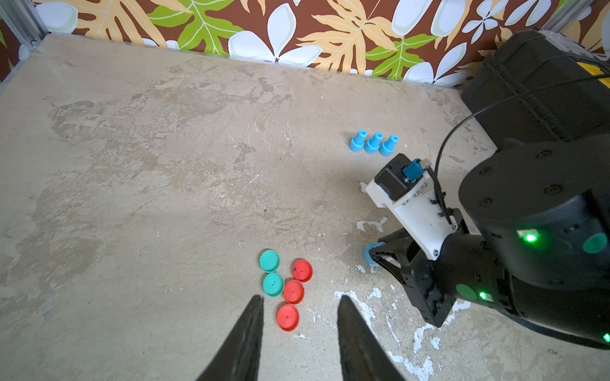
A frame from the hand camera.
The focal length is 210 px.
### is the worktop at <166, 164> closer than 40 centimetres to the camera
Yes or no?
Yes

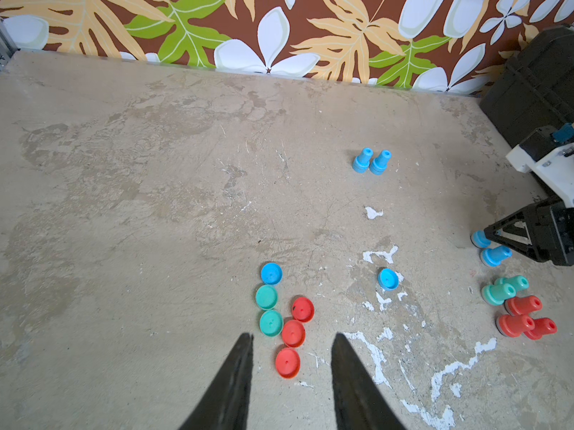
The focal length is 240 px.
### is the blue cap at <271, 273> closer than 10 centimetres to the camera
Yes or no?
No

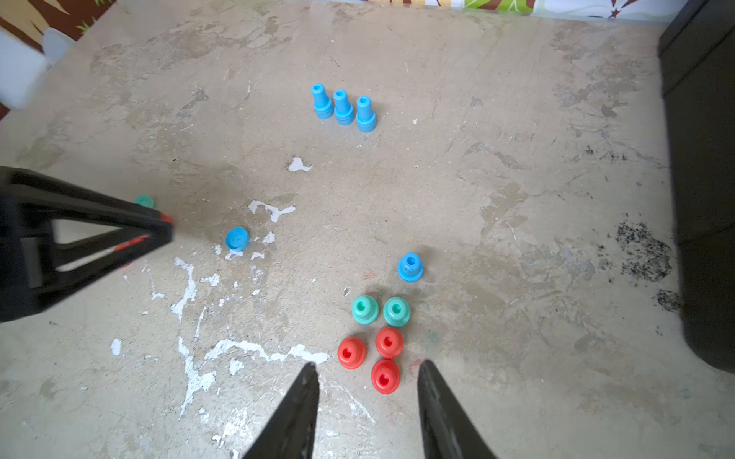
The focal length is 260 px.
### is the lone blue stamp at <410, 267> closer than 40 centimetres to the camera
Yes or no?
Yes

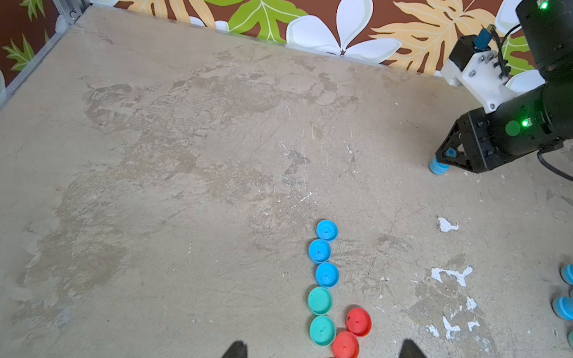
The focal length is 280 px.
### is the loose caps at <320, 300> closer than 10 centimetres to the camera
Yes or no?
No

